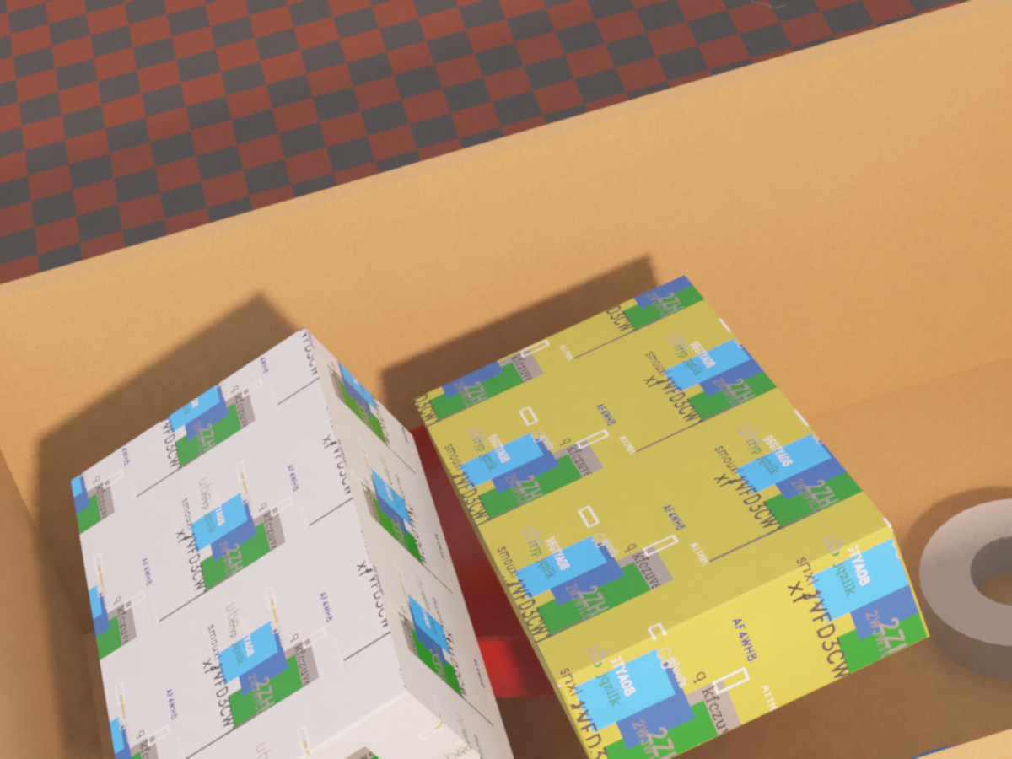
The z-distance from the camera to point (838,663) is 69 centimeters.
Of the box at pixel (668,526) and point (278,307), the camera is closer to the box at pixel (668,526).
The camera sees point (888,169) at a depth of 90 centimeters.
